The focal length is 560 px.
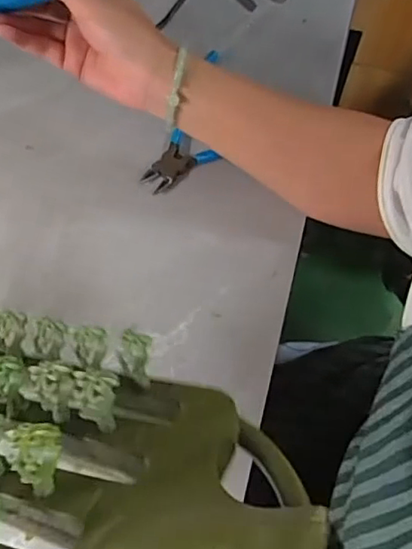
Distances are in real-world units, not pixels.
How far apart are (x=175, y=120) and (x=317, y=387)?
0.275 m

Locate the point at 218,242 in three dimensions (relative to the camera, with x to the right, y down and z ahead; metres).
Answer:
(0.010, -0.029, 0.463)

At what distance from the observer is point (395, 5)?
0.793 meters

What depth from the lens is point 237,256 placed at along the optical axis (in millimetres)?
458

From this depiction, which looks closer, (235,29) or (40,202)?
(40,202)

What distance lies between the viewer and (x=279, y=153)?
431 mm

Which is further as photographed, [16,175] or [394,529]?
[16,175]

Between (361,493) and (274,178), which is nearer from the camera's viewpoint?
(361,493)

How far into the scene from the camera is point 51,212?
0.477 meters

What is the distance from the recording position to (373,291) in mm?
1249

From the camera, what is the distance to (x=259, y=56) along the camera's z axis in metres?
0.526

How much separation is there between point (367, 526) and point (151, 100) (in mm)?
324

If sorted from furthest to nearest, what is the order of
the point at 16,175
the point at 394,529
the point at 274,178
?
the point at 16,175
the point at 274,178
the point at 394,529

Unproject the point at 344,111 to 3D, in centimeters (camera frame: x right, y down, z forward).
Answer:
(10.8, -12.9, 43.2)

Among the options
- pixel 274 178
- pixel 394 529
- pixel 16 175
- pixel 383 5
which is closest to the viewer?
pixel 394 529

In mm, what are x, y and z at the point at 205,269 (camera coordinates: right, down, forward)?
(-1, -6, 454)

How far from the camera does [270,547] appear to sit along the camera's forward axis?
0.575 feet

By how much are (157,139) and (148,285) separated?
5.23 inches

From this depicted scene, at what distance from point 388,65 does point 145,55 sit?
0.644 meters

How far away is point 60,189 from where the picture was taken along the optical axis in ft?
1.593

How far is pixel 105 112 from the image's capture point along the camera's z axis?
493 millimetres

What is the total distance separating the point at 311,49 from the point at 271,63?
0.040 meters
